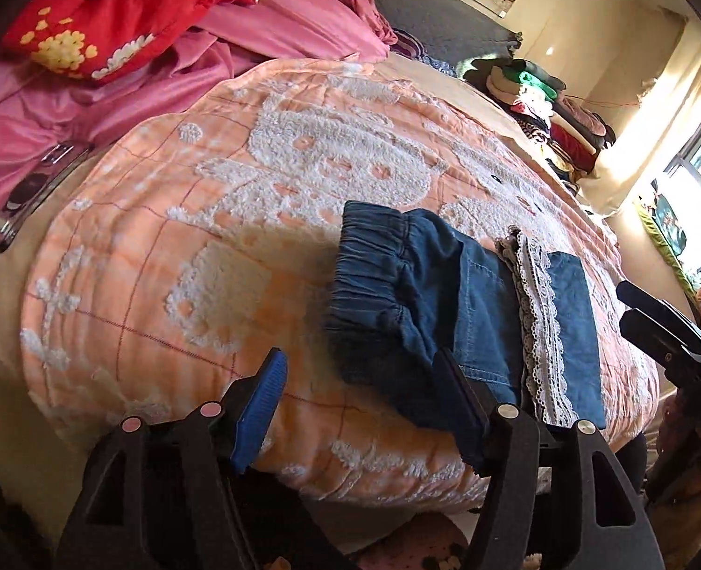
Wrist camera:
(1) Find the peach bear-patterned blanket. Give the pixel, then the depth in centimeters. Write n/a for anything that's not in the picture.
Solution: (195, 248), 16.7cm
(2) Can you tell if the surface at (530, 105) is closer to the camera than the surface at (405, 385)?
Solution: No.
